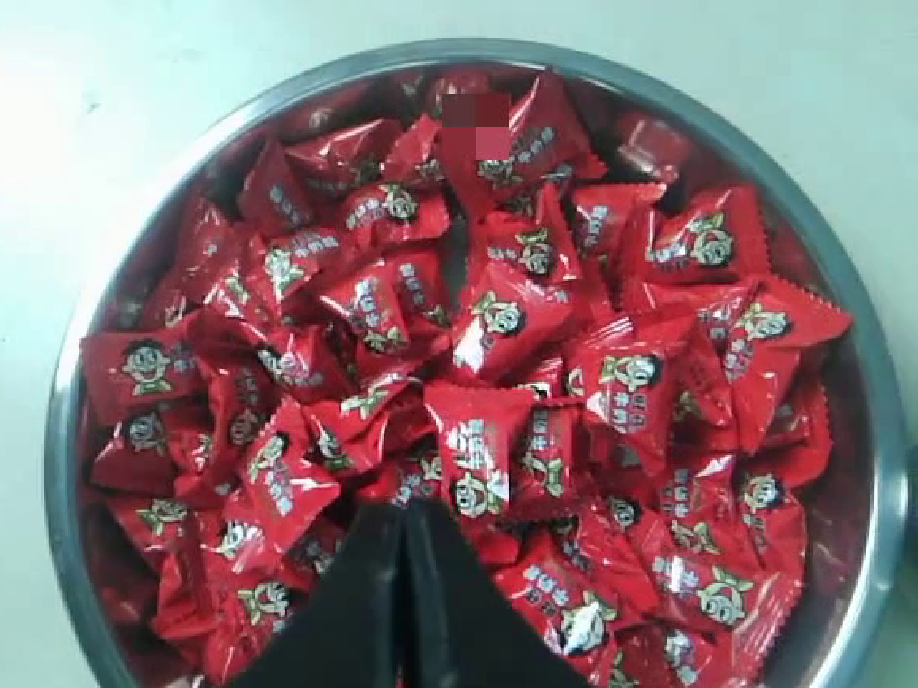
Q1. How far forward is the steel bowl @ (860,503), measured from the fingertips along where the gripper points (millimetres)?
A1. 76mm.

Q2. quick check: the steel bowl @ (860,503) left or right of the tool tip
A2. Looks like right.

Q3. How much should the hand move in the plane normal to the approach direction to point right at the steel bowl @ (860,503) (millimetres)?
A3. Move 120mm to the right and 39mm down.

